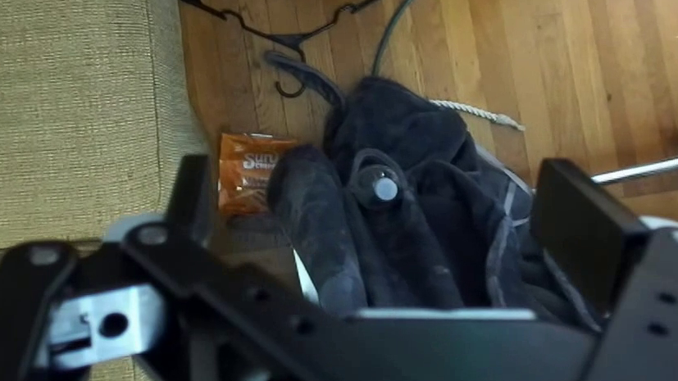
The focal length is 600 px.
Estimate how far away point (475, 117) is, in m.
1.077
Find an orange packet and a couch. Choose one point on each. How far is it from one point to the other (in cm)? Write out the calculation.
Orange packet: pixel (251, 151), depth ≈ 107.2 cm
Couch: pixel (33, 129), depth ≈ 63.7 cm
Gap in the image plane ≈ 23.2 cm
Depth gap = 107.2 - 63.7 = 43.5 cm
Straight-line distance = sqrt(gap in the image plane^2 + depth gap^2) = sqrt(23.2^2 + 43.5^2) = 49.3 cm
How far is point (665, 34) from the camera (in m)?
1.066
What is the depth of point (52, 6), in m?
0.644
